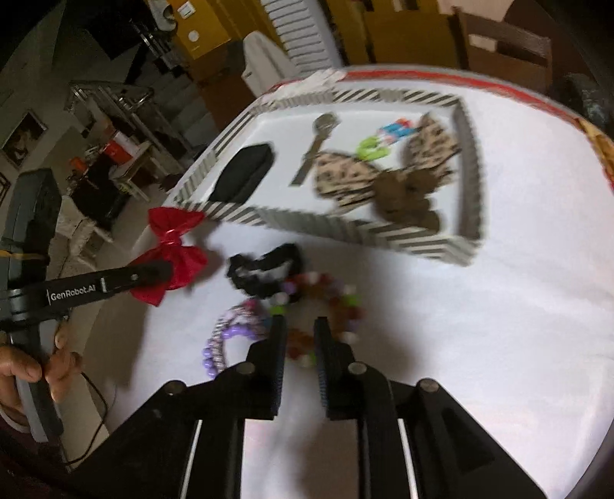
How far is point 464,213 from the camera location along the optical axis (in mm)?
156

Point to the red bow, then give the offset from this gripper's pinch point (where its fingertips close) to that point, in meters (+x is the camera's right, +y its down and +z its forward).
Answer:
(173, 253), offset (-0.110, -0.044, 0.058)

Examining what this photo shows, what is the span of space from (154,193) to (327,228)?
281.7 cm

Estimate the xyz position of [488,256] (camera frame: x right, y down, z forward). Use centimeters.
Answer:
(15.0, -0.4, 13.8)

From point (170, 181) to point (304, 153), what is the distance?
2431 millimetres

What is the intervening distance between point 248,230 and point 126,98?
2.186 meters

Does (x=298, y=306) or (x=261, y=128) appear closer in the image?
(x=298, y=306)

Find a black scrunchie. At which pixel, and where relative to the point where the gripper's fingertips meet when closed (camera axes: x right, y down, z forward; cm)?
(265,265), offset (-2.8, -3.4, 6.9)

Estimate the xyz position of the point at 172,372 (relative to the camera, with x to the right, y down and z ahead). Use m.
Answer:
(-0.123, 0.109, 0.192)

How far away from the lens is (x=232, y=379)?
0.240 ft

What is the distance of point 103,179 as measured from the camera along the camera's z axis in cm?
220.5

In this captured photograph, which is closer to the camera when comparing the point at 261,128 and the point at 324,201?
the point at 324,201

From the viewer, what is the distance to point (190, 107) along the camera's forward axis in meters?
2.025

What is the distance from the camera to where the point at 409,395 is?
0.068m

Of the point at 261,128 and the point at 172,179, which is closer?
the point at 261,128

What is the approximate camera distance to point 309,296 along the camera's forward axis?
177 mm

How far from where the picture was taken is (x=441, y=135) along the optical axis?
0.524 feet

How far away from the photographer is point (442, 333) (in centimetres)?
13.1

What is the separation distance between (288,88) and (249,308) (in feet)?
1.502
